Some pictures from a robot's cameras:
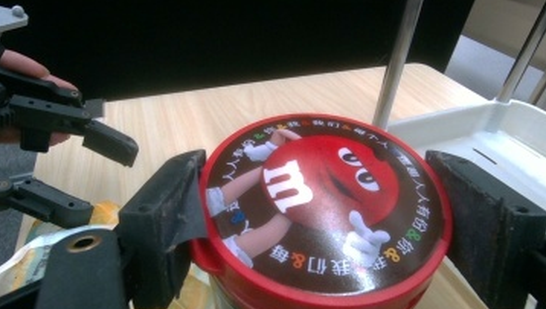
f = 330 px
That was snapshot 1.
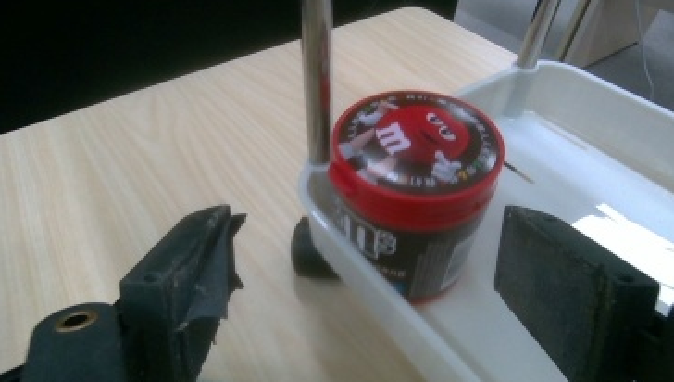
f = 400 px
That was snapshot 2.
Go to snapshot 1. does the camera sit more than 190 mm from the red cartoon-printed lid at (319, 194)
No
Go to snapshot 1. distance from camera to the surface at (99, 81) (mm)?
Close to 692 mm.
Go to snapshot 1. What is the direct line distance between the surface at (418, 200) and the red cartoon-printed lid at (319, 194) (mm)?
Around 25 mm.
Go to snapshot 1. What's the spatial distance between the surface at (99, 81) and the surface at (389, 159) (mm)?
Around 732 mm, point to point.
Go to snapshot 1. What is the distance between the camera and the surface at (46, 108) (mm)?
Depth: 239 mm.
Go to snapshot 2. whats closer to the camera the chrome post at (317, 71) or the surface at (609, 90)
The chrome post at (317, 71).
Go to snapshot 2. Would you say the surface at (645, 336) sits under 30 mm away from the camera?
No
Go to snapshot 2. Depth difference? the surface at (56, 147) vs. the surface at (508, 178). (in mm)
The surface at (56, 147) is farther by 80 mm.
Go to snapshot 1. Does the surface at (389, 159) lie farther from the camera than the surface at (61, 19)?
No
